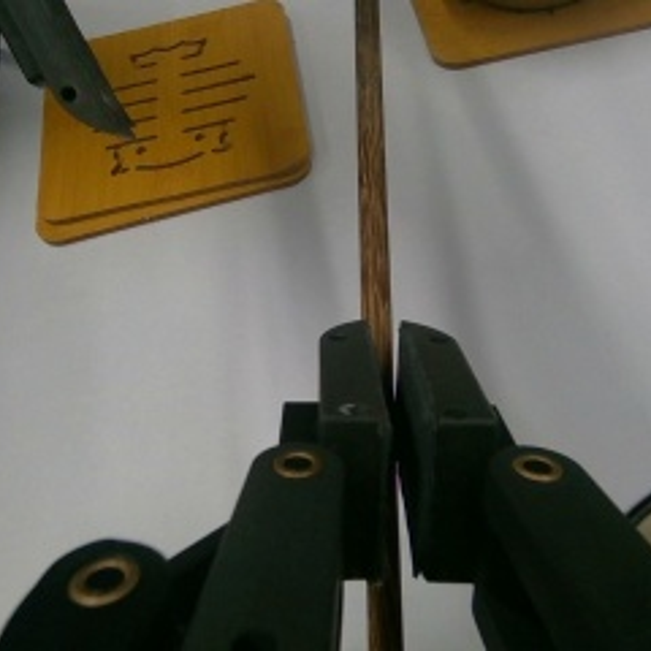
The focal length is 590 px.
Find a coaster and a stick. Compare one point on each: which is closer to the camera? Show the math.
Coaster: pixel (177, 115), depth ≈ 31.3 cm
Stick: pixel (372, 191), depth ≈ 12.4 cm
Comparison: 12.4 < 31.3
Closer to the camera: stick
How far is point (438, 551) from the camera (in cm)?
7.5
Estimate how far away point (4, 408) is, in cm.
25.1
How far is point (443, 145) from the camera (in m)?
0.286
